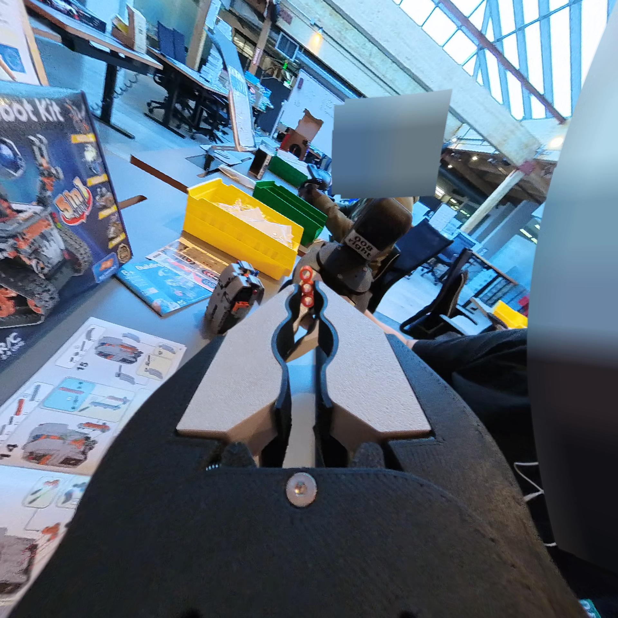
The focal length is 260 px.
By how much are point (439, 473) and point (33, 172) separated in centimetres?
40.9

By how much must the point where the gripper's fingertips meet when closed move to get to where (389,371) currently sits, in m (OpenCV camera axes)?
(0.026, 0.034, -0.072)

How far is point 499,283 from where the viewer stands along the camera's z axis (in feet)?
15.105

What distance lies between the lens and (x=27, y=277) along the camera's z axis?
266 mm

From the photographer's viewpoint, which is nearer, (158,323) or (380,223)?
(380,223)

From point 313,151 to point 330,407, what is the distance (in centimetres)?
435.4

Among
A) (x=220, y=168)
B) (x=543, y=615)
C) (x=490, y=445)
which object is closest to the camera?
(x=543, y=615)

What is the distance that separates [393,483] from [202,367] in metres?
0.062

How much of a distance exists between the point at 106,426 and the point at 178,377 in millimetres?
274

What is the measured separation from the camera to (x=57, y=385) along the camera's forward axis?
0.909ft

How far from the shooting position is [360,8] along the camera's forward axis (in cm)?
462.1

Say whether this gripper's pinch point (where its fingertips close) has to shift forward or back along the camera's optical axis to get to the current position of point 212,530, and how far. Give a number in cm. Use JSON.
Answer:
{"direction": "back", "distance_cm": 10.8}

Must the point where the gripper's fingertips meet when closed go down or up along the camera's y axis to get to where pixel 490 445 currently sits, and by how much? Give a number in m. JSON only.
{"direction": "down", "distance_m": 0.047}

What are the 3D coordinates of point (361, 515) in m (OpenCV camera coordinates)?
(0.010, 0.037, 0.047)

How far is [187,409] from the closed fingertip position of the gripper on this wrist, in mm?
98

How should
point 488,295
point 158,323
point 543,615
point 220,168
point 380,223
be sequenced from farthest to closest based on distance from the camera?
point 488,295, point 220,168, point 158,323, point 380,223, point 543,615

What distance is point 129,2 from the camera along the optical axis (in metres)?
4.773

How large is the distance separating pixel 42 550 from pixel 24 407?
0.125m

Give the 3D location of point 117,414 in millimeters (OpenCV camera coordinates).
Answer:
(-208, 115, 282)

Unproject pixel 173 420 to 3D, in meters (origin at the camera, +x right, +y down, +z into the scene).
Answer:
(-0.035, 0.029, 0.067)

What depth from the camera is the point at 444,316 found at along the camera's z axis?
1583 mm

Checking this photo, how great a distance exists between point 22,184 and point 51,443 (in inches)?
9.80

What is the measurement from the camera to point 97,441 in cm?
25.5

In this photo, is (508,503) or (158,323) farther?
(158,323)

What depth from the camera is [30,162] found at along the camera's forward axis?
0.849 ft

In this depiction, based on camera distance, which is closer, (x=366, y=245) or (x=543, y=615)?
(x=543, y=615)

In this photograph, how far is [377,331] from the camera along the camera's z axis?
97mm
